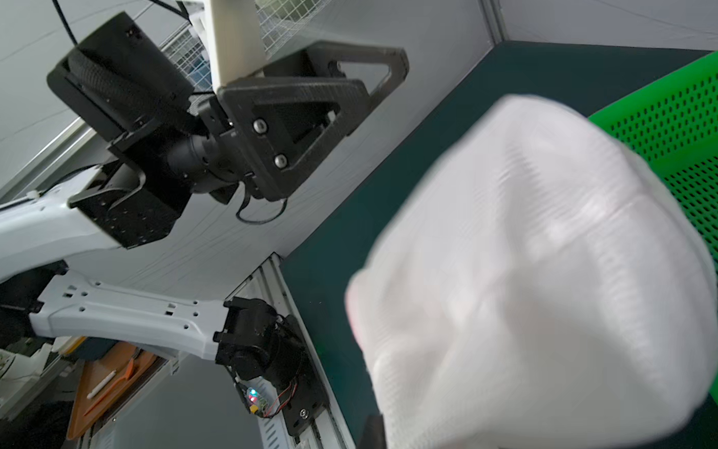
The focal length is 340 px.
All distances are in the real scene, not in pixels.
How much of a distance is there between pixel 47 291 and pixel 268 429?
322 mm

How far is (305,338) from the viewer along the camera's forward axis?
23.17 inches

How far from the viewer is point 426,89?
800 mm

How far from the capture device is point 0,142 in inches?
23.12

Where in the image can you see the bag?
[547,287]

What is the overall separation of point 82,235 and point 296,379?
1.096ft

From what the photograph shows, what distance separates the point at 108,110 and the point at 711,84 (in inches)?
22.23

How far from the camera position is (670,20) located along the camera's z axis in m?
0.502

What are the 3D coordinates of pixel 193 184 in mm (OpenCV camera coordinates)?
(-132, -30, 293)

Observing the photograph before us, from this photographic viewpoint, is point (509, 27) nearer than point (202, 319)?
No

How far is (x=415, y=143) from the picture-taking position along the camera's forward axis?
2.552 ft

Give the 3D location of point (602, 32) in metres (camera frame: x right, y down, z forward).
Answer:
(0.442, -0.324, 0.605)

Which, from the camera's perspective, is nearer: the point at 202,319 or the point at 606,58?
the point at 202,319

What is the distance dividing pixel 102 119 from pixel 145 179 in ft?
0.146

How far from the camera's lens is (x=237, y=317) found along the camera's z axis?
47.6cm

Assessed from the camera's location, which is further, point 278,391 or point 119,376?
point 119,376

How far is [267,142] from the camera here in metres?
0.218

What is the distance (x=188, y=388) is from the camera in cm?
69.5
